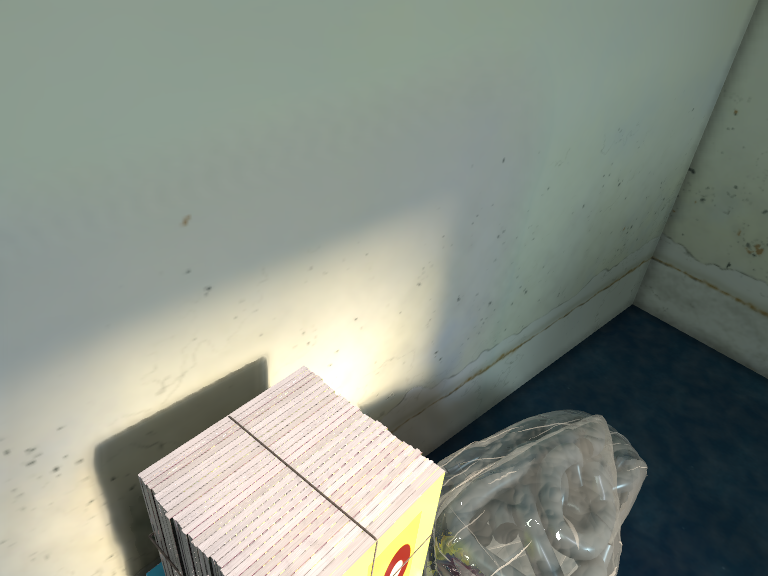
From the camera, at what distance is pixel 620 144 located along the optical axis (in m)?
1.087

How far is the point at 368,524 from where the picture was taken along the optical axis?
510mm

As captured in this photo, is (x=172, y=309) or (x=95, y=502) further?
(x=95, y=502)

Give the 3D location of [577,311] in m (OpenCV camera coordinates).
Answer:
(0.448, 0.054, 1.376)

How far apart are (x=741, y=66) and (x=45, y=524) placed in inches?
57.55

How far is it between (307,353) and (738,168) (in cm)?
111.7

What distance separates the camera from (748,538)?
43.06 inches

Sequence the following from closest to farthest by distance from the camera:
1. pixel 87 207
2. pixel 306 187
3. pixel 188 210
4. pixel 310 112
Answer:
pixel 87 207 < pixel 188 210 < pixel 310 112 < pixel 306 187

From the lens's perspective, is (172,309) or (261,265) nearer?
(172,309)

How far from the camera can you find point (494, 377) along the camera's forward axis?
1229mm

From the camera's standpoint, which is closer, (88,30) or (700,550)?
(88,30)

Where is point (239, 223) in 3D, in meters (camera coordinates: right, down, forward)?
(-0.141, -0.063, 0.580)

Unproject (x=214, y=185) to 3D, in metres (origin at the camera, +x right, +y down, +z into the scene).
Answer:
(-0.154, -0.093, 0.539)

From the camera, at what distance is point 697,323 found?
1.535 m

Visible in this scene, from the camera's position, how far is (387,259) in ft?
2.540

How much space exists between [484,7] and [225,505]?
580mm

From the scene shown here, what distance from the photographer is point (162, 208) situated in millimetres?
515

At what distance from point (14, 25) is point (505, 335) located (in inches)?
37.36

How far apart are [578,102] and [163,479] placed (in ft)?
2.528

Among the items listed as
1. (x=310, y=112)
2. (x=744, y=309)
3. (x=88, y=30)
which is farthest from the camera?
(x=744, y=309)

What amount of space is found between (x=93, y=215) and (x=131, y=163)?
2.03 inches

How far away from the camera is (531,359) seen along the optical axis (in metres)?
1.325

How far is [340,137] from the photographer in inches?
24.18
